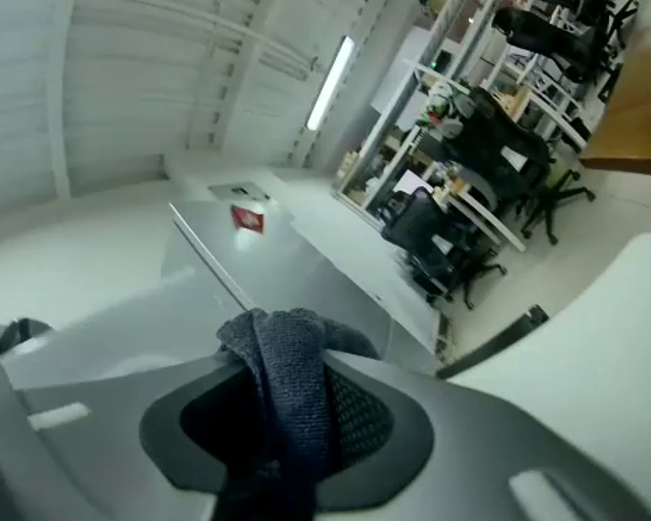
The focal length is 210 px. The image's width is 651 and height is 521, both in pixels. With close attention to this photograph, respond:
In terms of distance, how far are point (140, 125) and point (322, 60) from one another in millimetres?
2271

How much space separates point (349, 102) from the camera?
272.3 centimetres

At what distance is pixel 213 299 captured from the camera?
575 millimetres

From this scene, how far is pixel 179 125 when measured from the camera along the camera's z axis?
1.376 metres

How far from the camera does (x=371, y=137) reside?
7.719ft

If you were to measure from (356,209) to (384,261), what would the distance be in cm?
96.2

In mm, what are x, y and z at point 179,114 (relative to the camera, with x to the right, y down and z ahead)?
(-1208, -1255, 1299)

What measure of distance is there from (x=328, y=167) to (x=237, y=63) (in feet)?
7.259

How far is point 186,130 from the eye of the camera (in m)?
1.472

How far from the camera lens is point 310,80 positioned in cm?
215.5

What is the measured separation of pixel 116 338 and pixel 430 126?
207.9 centimetres

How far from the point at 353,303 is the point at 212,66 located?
208.4 cm

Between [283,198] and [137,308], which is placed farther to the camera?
[283,198]

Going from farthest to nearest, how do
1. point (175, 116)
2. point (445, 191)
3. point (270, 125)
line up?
1. point (270, 125)
2. point (445, 191)
3. point (175, 116)

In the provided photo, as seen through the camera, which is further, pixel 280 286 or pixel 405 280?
pixel 405 280

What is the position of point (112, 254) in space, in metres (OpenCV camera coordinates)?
(-1.231, -0.018, 0.870)

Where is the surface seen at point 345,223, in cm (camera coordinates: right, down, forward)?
(22.2, -41.1, 234.1)

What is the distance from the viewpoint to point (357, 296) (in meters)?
0.813

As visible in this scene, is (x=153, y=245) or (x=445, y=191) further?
(x=445, y=191)

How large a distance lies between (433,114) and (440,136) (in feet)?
0.740

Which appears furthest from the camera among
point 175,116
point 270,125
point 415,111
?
point 415,111

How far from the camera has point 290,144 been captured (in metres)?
2.869

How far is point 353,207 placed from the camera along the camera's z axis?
9.117ft
